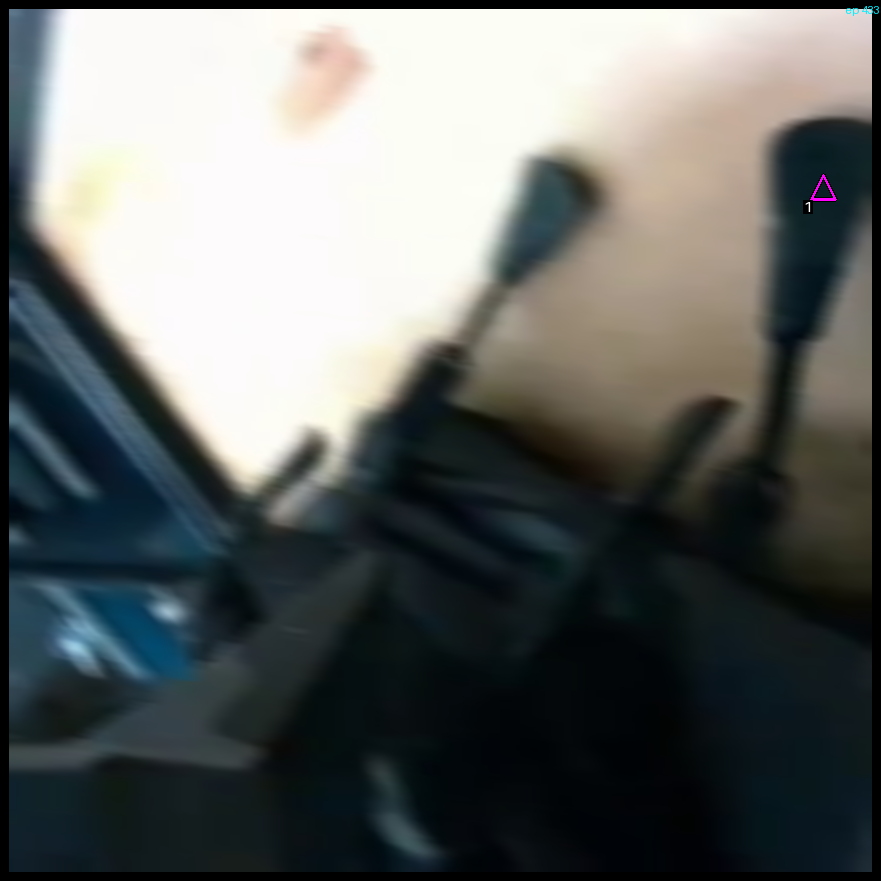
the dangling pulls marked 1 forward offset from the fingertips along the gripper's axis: 1.3 cm
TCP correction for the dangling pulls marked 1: right 4.0 cm; up 5.3 cm
